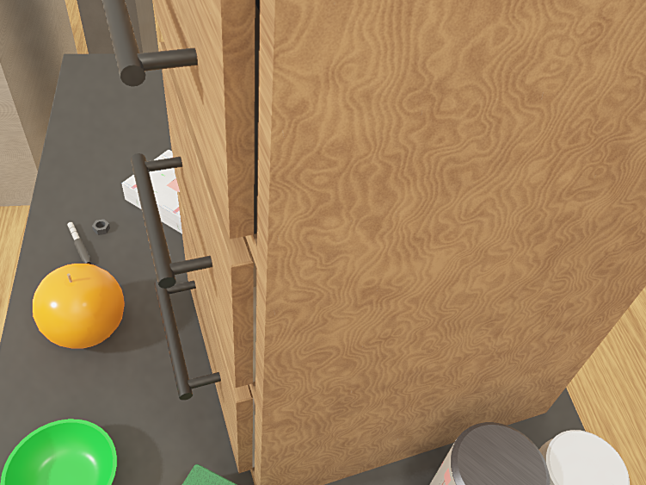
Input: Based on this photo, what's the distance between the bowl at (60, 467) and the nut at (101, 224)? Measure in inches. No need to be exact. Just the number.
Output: 11
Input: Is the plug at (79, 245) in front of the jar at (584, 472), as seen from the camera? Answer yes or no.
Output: no
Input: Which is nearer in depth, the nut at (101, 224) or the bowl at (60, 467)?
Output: bowl
